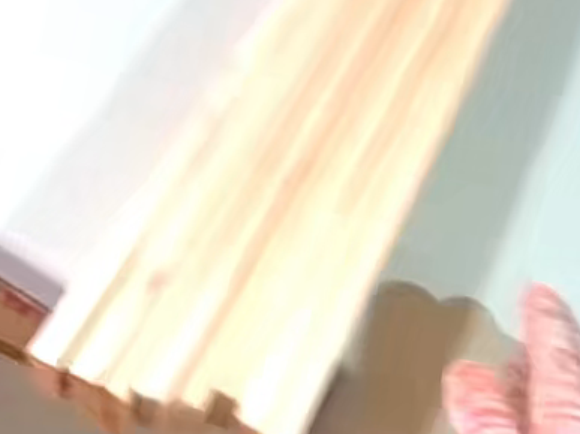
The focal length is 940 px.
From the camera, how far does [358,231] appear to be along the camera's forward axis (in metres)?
0.494

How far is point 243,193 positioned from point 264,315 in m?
0.069

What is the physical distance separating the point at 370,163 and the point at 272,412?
0.148 m

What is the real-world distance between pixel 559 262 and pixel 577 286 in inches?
0.70

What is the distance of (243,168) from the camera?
0.504 m

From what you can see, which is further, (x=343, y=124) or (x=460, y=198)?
(x=460, y=198)

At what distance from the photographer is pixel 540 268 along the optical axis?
57.3 centimetres

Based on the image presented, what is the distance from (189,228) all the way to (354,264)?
86 mm

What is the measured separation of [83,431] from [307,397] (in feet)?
2.731

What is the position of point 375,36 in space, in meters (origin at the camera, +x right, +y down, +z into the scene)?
(0.052, -0.109, 0.555)

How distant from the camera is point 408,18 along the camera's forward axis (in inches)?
22.19

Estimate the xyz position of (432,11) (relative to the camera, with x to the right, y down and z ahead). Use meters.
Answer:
(0.088, -0.127, 0.568)

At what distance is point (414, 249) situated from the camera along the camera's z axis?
59.7cm

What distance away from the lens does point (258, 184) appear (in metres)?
0.501

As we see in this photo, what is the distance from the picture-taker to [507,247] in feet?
1.903

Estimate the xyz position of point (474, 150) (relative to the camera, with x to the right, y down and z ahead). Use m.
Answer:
(0.128, -0.046, 0.642)

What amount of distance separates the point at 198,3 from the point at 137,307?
0.236 meters

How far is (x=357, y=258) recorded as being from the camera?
487 mm

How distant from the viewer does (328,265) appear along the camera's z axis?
483 mm

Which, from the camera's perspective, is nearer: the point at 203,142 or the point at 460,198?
the point at 203,142
